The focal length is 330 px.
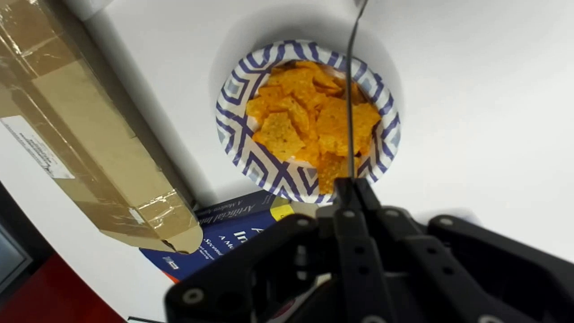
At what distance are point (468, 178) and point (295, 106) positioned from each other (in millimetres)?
171

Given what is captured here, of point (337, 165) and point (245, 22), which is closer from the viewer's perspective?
point (245, 22)

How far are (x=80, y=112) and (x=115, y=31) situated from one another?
0.253ft

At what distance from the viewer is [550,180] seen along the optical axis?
0.930 feet

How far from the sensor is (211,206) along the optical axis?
0.402m

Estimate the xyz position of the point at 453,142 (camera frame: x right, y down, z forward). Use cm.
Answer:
(14.0, -1.8, 28.1)

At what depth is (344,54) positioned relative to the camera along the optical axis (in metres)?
0.256

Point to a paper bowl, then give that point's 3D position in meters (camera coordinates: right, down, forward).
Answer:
[231, 134], at (-0.051, -0.025, 0.288)

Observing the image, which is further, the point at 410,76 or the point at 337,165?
the point at 337,165

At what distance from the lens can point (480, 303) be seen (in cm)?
7.4

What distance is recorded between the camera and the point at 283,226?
11.8 centimetres

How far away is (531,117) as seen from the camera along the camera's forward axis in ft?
0.834

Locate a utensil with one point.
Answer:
(349, 104)

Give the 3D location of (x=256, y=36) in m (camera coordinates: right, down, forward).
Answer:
(-0.027, -0.101, 0.262)

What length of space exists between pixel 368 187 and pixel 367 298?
3.30 inches

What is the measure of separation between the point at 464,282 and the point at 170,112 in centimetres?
30.6

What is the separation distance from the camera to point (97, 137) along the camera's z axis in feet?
0.939

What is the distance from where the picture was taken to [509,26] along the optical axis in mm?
220

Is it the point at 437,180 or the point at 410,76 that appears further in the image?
the point at 437,180
